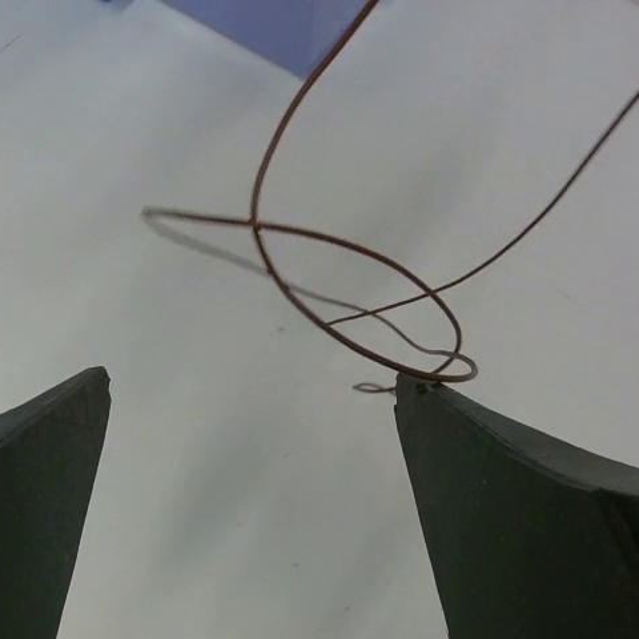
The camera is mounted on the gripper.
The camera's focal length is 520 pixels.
[request] Sideways, where's the purple bin seen at column 290, row 32 compared to the fingertips (cm)? Round it. Format: JSON Use signs: + is right.
[reply] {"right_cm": 3}
[request] Compute the depth of the purple bin seen at column 290, row 32 in camera coordinates. Use cm. Round it. Format: JSON
[reply] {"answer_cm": 39}
